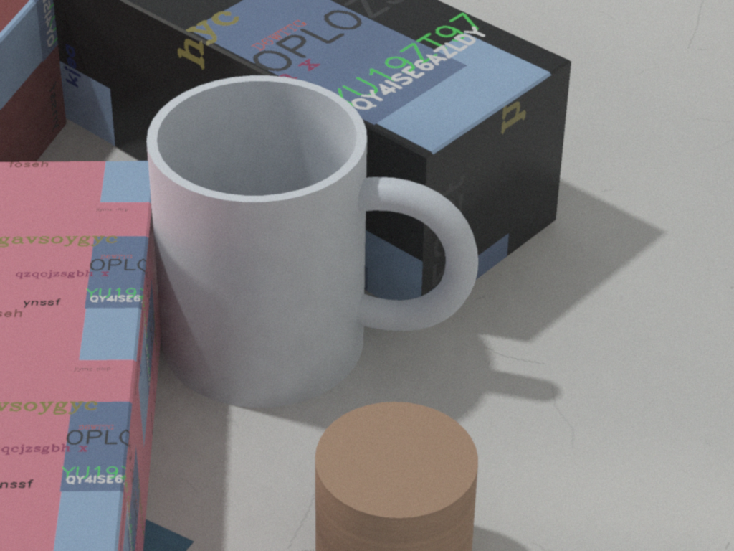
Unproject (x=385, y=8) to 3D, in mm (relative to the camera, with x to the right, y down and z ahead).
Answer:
(7, -92, 641)

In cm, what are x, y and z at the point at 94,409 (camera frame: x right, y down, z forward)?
(-7.4, 3.6, 50.4)

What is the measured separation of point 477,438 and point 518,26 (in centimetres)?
24.4

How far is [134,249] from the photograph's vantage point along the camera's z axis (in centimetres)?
55.8

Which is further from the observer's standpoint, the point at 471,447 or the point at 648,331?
the point at 648,331

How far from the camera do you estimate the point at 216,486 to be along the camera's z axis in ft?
1.830

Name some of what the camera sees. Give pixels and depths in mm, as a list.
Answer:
- box [381, 58]: 617 mm

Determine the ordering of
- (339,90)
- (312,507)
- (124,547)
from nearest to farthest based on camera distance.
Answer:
(124,547) → (312,507) → (339,90)

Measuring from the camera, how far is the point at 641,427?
0.580 meters

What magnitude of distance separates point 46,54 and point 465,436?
248 mm

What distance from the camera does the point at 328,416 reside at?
0.582 metres

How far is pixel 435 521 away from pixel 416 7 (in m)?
0.216

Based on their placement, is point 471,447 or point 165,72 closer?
point 471,447

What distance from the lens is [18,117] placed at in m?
0.662

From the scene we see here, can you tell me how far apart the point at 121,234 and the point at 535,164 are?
15.0 cm

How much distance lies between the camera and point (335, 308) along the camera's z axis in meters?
0.572

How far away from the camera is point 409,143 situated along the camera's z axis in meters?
0.579

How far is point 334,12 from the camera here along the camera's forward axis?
63.9 cm
